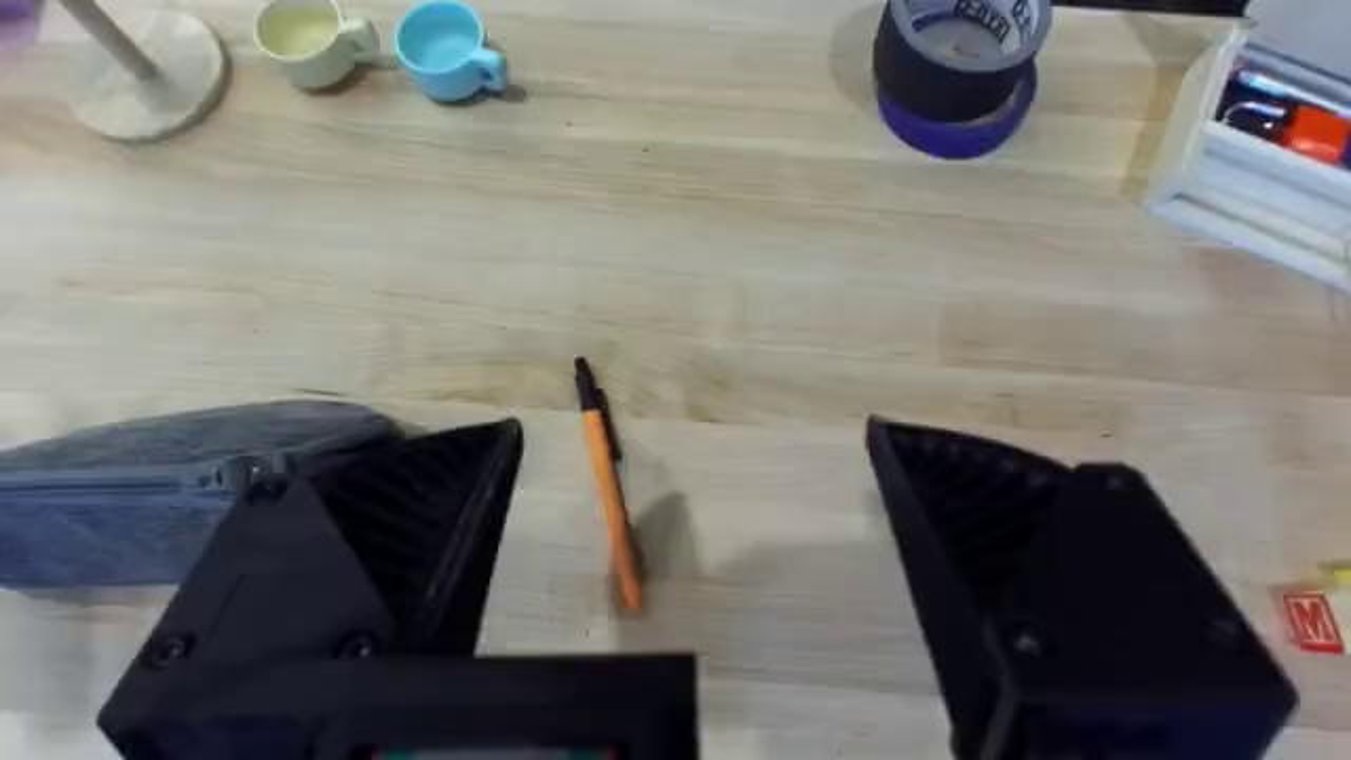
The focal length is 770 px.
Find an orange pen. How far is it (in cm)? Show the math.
Location: (609, 484)
Opposite edges: (586, 360), (634, 611)
Size in the image = sqrt((634 - 586)^2 + (611 - 360)^2) = 256 px
Actual size ≈ 14.3 cm
Distance = focal length * actual size / size in the image = 770 * 14.3 / 256 = 43.0 cm
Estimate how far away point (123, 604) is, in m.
0.418
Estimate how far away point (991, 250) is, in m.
0.478
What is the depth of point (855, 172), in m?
0.494
